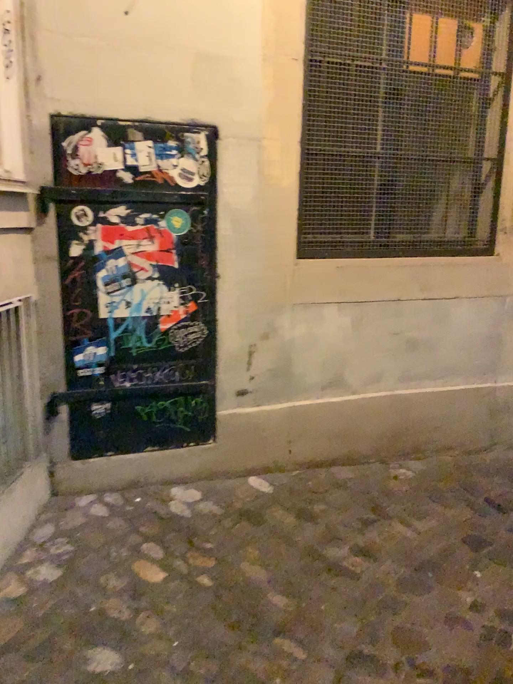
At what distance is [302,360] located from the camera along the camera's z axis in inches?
96.0

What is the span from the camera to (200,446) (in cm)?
236

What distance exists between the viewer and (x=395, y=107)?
2.55 metres

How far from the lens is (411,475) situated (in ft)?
8.28

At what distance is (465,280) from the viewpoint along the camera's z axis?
2623 millimetres

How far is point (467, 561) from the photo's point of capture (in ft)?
6.42

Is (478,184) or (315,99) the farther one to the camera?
(478,184)

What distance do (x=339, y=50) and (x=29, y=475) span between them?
6.66 feet

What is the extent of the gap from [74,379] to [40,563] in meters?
0.65

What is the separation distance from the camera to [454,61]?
2602 millimetres

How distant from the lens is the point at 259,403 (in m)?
2.41

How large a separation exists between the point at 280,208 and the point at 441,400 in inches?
48.5

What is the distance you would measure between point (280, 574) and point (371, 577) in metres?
0.30

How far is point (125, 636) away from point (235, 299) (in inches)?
49.1

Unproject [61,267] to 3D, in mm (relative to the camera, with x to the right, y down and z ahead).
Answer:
(-701, -243, 2045)

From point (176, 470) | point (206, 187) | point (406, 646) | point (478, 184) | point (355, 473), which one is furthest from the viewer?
point (478, 184)

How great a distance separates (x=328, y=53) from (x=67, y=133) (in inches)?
42.9

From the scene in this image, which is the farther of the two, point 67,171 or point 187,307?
point 187,307

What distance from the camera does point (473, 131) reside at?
2.69 metres

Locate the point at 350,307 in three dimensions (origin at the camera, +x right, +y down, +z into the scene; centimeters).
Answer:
(41, -12, 247)

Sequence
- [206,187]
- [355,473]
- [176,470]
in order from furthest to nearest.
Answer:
[355,473], [176,470], [206,187]

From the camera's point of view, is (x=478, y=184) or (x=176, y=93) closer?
(x=176, y=93)

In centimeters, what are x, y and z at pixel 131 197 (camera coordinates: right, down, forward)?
(-45, -50, 206)
